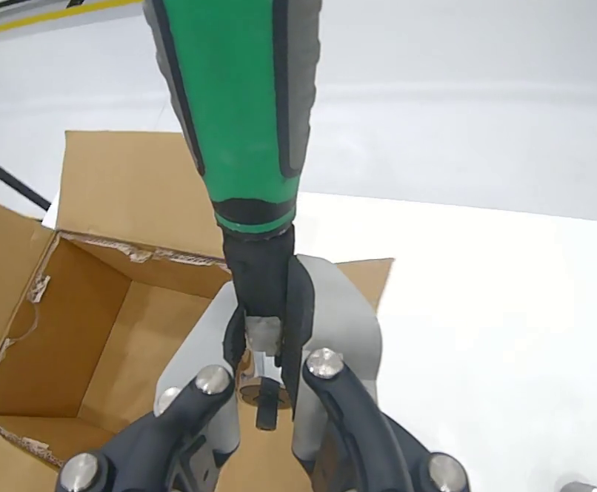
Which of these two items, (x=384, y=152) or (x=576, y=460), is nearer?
(x=576, y=460)

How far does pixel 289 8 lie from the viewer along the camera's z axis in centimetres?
6.7

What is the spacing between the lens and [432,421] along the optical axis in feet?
1.283

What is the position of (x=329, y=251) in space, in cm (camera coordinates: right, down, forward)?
(4.0, 1.2, 50.3)

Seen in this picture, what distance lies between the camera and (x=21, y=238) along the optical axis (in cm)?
38.6

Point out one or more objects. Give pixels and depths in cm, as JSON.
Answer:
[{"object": "open cardboard box", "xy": [60, 314], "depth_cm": 42.4}]

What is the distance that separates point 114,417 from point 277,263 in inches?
19.10

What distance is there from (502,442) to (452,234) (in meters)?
0.246

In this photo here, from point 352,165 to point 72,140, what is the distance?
1078mm

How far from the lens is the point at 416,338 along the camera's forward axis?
432 millimetres

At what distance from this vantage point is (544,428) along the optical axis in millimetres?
369

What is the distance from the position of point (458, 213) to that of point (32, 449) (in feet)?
1.802

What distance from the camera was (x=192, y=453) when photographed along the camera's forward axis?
0.238 ft

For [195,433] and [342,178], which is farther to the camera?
[342,178]

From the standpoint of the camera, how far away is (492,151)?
1.269m

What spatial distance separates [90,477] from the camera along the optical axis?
62mm

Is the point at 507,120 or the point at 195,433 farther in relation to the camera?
the point at 507,120

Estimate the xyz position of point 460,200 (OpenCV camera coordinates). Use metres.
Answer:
(0.536, -0.148, 1.227)
